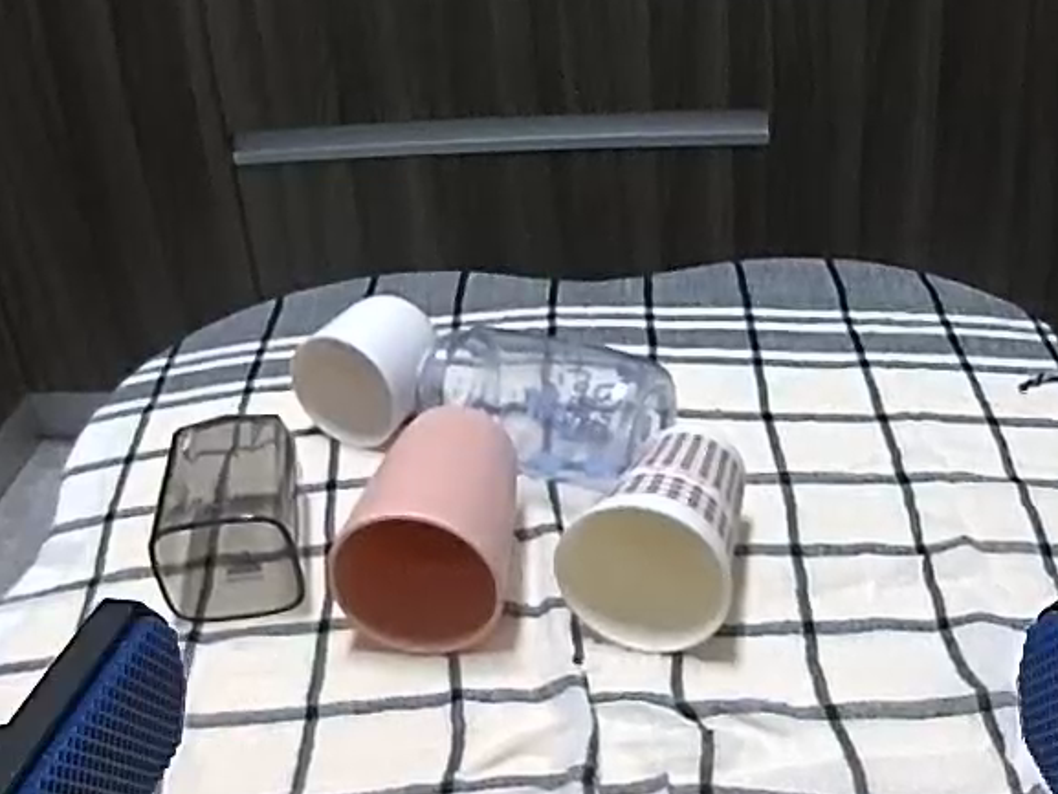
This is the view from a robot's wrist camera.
> Suppose the white cup seen at (650, 565) is rotated so it points at the pink cup seen at (424, 549). Does it then point right or left in the camera's view?
left
> Trading the positions of the pink cup seen at (424, 549) and the white cup seen at (650, 565), which of them, the pink cup seen at (424, 549) or the white cup seen at (650, 565), moves to the right?
the pink cup
